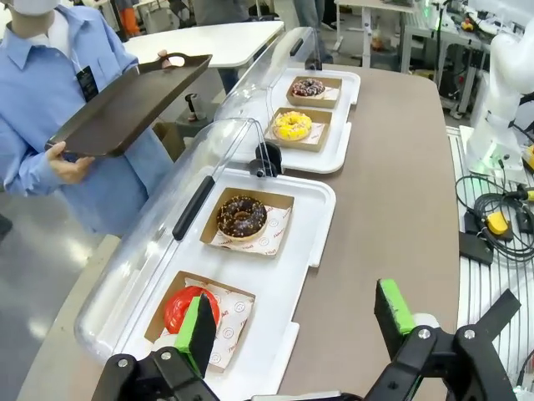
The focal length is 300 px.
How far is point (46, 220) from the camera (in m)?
1.88
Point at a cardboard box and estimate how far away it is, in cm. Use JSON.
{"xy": [330, 83], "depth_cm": 83.8}
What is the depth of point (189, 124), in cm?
179.7
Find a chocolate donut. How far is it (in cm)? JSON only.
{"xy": [242, 217], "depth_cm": 54.1}
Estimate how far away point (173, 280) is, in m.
0.47
